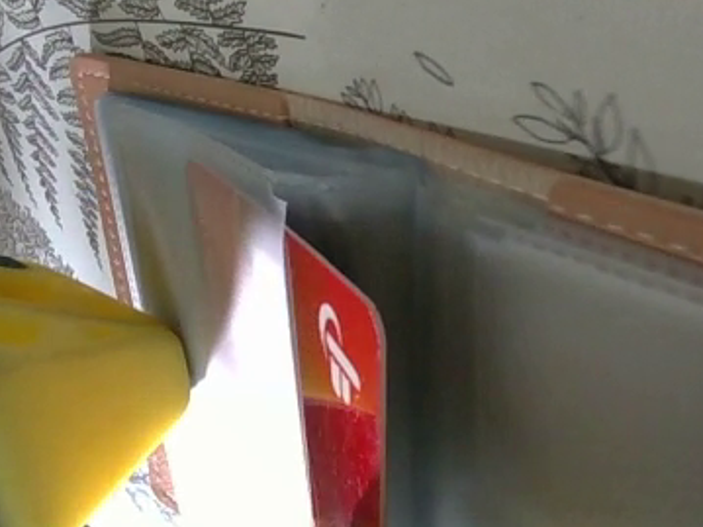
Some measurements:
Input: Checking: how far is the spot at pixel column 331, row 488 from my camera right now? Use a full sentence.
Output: The distance between the lens and the spot at pixel column 331, row 488 is 0.100 meters.
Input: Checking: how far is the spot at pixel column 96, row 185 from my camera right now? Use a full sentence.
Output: The distance between the lens and the spot at pixel column 96, row 185 is 0.161 meters.
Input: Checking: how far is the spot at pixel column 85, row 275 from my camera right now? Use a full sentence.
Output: The distance between the lens and the spot at pixel column 85, row 275 is 0.187 meters.
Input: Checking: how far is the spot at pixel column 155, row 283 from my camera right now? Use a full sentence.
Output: The distance between the lens and the spot at pixel column 155, row 283 is 0.133 meters.
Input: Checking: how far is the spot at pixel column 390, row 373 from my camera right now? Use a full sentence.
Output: The distance between the lens and the spot at pixel column 390, row 373 is 0.098 meters.
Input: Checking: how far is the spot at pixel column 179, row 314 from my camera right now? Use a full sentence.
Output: The distance between the lens and the spot at pixel column 179, row 314 is 0.130 meters.
